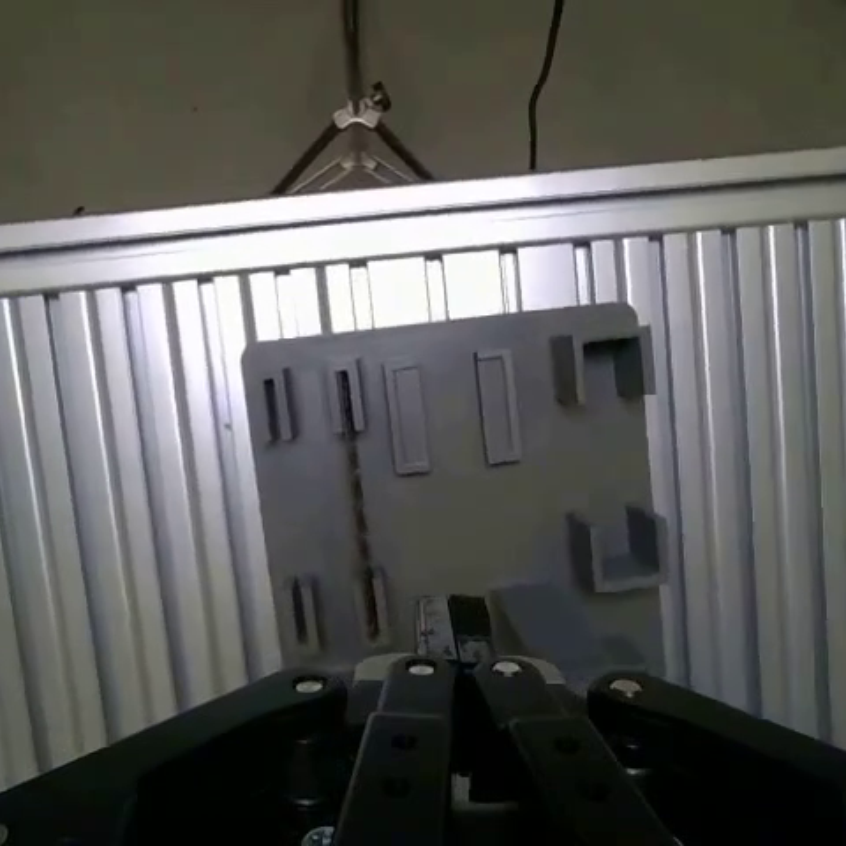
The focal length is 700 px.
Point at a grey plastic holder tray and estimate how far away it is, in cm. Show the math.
Pixel: (503, 453)
Edge pixels: (263, 521), (649, 486)
Size in pixels = √((649 − 263)² + (521 − 486)²) = 388 px
Actual size ≈ 20.4 cm
Distance = focal length × actual size ÷ size in pixels = 700 × 20.4 ÷ 388 = 36.8 cm
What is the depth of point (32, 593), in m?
0.37
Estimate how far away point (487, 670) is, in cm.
12.1
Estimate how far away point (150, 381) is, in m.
0.36
